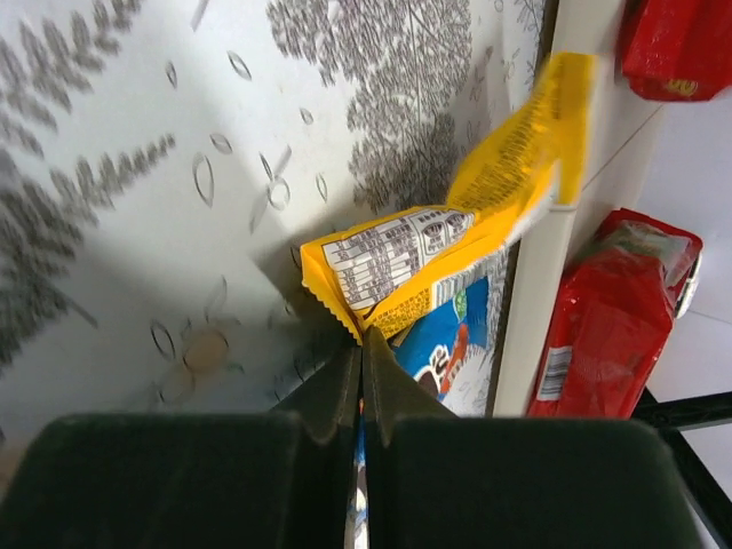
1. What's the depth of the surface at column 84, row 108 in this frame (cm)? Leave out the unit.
7.0
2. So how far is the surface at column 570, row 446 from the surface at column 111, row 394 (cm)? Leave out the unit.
8.9
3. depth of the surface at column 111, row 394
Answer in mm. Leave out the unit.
91
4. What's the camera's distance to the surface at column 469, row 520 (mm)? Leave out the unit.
30
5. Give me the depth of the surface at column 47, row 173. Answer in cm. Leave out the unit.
6.9
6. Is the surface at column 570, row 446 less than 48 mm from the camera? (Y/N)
Y
